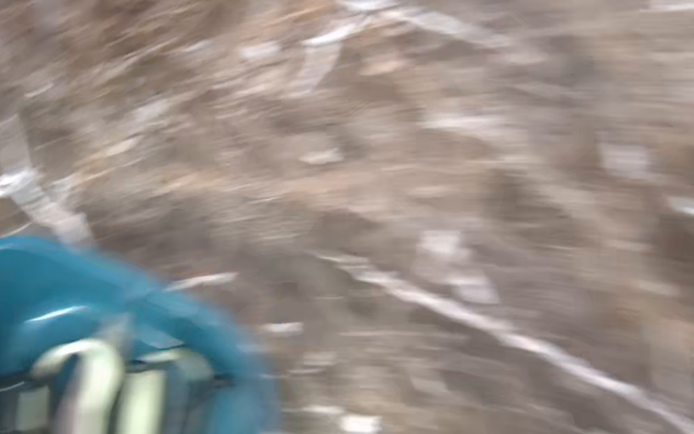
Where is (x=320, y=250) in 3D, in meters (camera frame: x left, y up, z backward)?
(0.017, -0.019, -0.271)

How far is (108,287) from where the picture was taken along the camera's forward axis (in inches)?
8.37

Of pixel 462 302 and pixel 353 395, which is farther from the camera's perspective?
pixel 462 302

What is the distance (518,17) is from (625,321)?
0.194 m

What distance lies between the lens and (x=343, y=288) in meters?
0.264

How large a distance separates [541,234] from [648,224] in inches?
2.47

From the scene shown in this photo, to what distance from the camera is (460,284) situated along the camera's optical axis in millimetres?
274

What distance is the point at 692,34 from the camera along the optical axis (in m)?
0.357

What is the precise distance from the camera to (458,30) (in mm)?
338

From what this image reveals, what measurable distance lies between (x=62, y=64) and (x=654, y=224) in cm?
37.6

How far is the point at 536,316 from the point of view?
10.72 inches

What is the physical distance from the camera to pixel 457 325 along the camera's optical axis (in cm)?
26.5

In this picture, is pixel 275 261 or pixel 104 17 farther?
pixel 104 17

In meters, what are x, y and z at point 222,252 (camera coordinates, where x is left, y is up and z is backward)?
(0.073, -0.019, -0.263)

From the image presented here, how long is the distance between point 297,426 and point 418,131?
0.586ft

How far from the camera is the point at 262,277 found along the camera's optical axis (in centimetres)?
26.1

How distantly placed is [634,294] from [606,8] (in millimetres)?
186

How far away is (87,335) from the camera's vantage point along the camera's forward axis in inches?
9.18

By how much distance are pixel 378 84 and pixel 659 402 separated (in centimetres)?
22.5

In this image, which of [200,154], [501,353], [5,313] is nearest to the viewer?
[5,313]

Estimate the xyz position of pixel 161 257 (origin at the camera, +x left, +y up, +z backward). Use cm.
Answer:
(10.7, -2.2, -25.7)

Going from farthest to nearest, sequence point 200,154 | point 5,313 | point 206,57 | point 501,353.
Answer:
1. point 206,57
2. point 200,154
3. point 501,353
4. point 5,313

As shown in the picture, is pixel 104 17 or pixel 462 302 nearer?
pixel 462 302
